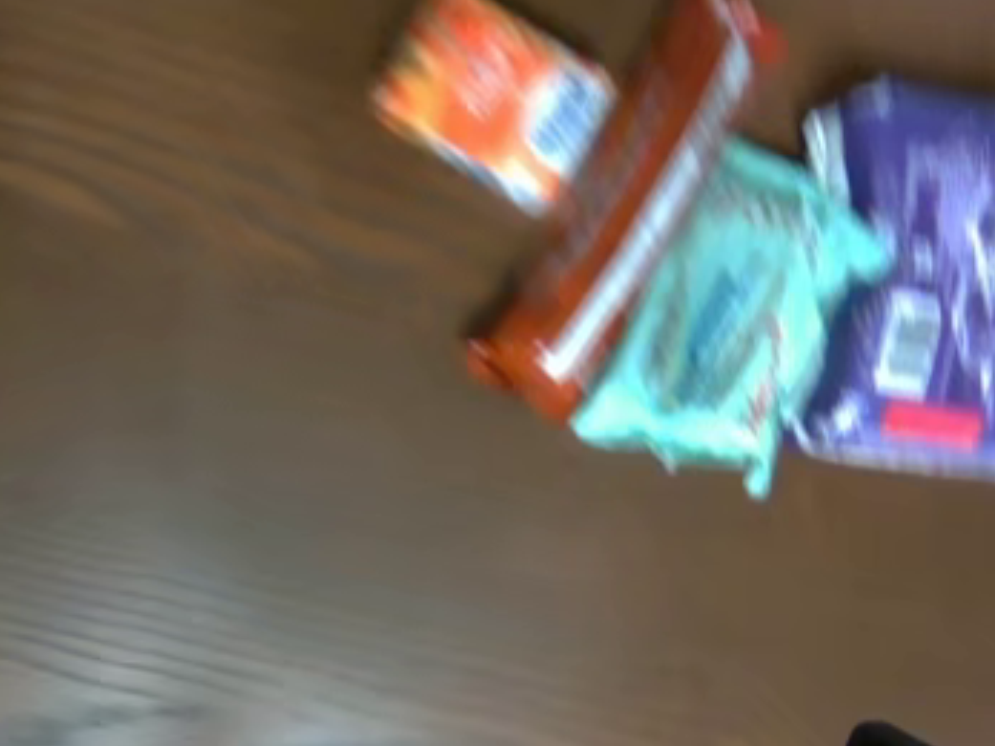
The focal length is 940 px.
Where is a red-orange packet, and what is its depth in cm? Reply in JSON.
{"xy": [537, 354], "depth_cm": 35.2}
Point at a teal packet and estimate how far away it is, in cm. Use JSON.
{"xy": [698, 397], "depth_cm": 34.8}
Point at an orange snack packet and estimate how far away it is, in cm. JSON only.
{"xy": [494, 96], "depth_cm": 33.8}
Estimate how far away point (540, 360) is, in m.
0.35
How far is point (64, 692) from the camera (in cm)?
37.3
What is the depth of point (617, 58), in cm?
37.2
